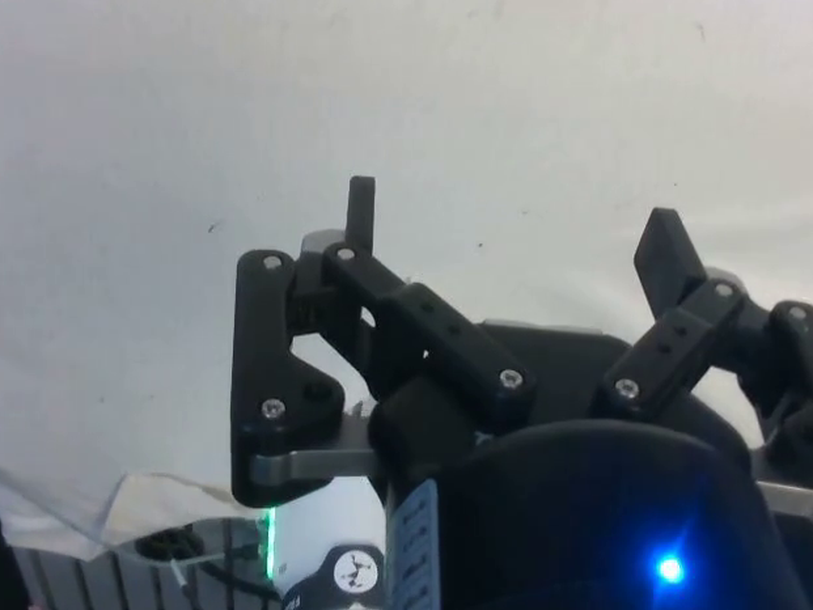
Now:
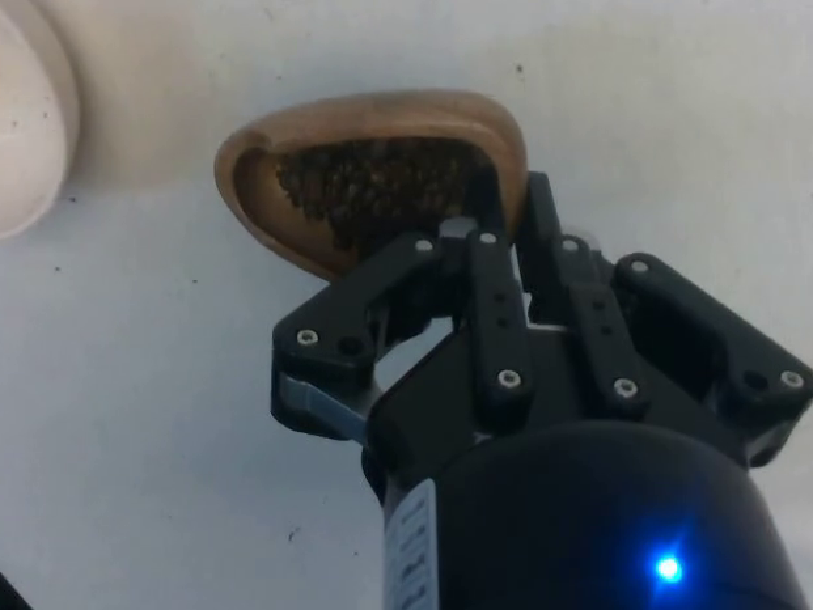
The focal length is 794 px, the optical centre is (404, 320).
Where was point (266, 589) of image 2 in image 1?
[180, 277]
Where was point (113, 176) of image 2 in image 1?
out of view
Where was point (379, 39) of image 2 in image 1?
out of view
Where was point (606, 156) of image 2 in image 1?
out of view
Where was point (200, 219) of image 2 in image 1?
out of view
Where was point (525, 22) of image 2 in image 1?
out of view
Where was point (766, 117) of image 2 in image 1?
out of view
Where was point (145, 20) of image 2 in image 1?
out of view
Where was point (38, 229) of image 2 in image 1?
out of view
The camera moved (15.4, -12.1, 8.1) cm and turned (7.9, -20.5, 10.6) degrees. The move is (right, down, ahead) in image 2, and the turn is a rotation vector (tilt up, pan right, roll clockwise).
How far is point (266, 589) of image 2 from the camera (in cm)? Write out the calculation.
Match in image 1: (180, 277)
Lens distortion: small
With the camera's turn undone = (180, 277) rotated by (-7.9, 20.5, -10.6) degrees = (475, 402)
Parallax in x = 475 − 266 = 209 px
Pixels from centre = 475 − 404 = 71 px
Depth = (focal length × move right − pixels from centre × move ahead) ÷ parallax = (794 × 15.4 − 71 × 8.1) ÷ 209 = (12227.6 − 575.1) ÷ 209 = 11652.5 ÷ 209 = 55.8 cm
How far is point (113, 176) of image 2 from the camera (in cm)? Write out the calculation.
Match in image 1: out of view, so can't triangulate
Depth by eye ≈ 37.9 cm
